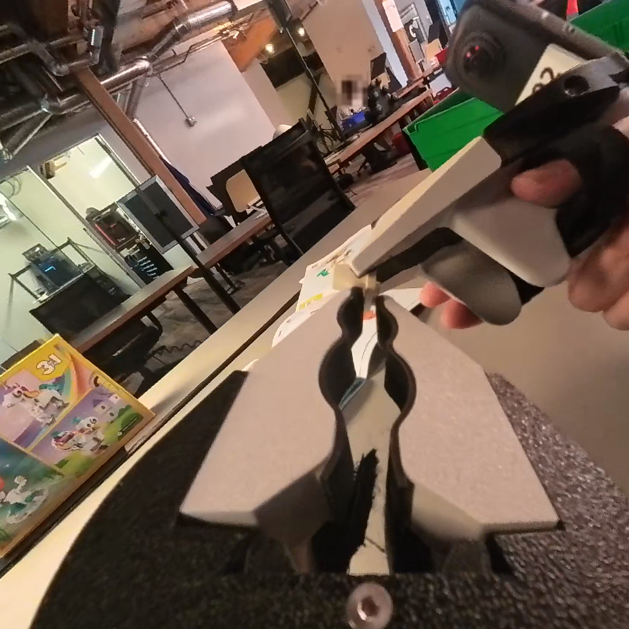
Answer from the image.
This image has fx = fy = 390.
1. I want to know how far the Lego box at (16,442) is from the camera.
44.6 cm.
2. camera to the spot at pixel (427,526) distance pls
6.6 cm.
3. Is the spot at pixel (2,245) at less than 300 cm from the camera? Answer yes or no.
No.
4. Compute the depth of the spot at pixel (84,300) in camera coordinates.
302.7 cm.
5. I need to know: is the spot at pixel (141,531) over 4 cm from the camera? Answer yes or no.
Yes.
